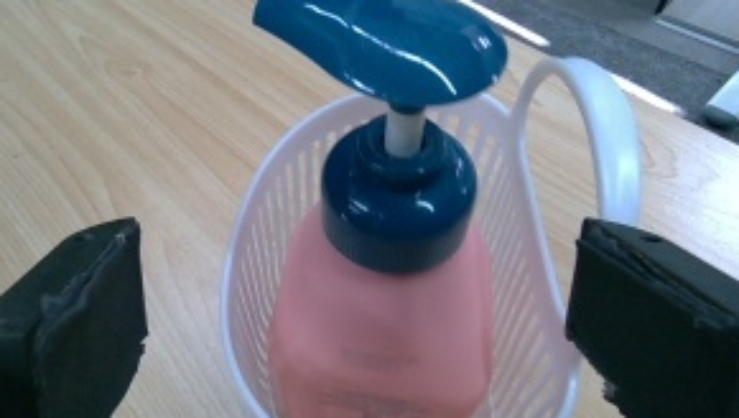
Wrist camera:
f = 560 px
[request] Which is the more faraway one, the pink pump bottle seen at [380, 332] or the small white slotted basket seen at [533, 332]?
[reply] small white slotted basket
[request] How far is the pink pump bottle seen at [380, 332] from the small white slotted basket seen at [533, 332]? Answer in millimetres. Just the number.
[reply] 53
[request] Roughly how far is the spot at [518, 172] from the spot at [684, 166] in the actual scene? Answer in millimetres. Just the number.
[reply] 180
[request] Find the distance between the spot at [707, 59] and the camera. Answer in millimetres. Just the number.
[reply] 1351
[request] The spot at [684, 166] and the spot at [253, 220]: which is further from the camera?
[reply] spot at [684, 166]
[request] In terms of depth, which comes first from the camera: the spot at [518, 172] or the spot at [118, 179]?
[reply] spot at [518, 172]
